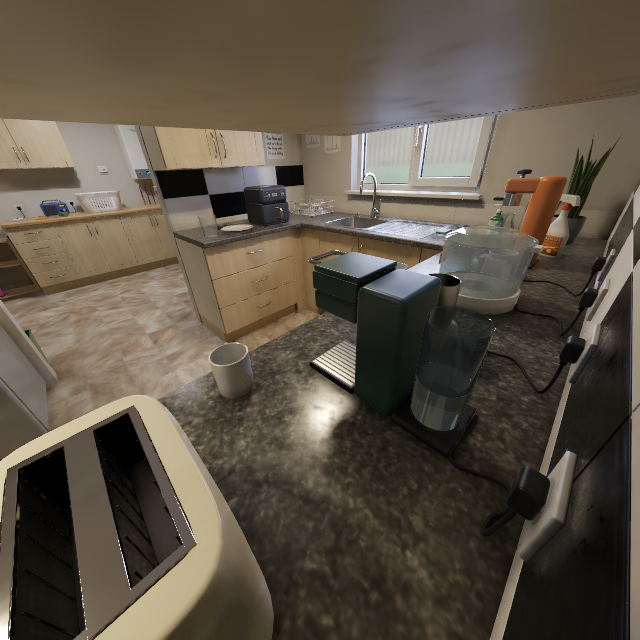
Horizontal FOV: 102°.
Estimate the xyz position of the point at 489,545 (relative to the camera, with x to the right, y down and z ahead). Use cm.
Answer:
(21.4, 28.4, 32.6)

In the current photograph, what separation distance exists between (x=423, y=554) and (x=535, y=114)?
7.040ft

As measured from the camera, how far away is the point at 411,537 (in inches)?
13.24

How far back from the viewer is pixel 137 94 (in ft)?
0.335

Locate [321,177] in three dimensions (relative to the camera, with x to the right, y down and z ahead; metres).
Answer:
(0.016, -1.492, 2.708)

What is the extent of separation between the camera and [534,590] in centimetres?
21.2

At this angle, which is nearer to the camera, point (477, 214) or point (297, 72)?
point (297, 72)

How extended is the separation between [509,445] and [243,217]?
2.661 metres

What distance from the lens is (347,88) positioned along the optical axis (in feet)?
0.353

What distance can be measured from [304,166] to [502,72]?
124.14 inches

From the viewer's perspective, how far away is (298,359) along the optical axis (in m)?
0.658

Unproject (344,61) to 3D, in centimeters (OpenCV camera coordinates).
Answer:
(0.8, -7.9, 7.9)

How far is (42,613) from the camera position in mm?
182

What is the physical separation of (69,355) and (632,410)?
317.5 centimetres

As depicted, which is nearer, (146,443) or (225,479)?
(146,443)

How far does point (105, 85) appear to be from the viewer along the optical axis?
0.090 m

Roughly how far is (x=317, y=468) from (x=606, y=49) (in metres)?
0.478

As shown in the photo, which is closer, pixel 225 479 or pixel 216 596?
pixel 216 596

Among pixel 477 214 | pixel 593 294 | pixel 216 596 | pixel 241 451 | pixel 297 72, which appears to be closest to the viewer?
pixel 297 72

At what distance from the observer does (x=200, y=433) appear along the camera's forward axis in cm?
48.4

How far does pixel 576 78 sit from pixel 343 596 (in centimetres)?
46.1

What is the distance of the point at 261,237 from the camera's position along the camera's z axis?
2108mm

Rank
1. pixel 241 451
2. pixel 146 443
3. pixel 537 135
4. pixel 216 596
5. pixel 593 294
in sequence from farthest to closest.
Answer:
pixel 537 135
pixel 593 294
pixel 241 451
pixel 146 443
pixel 216 596
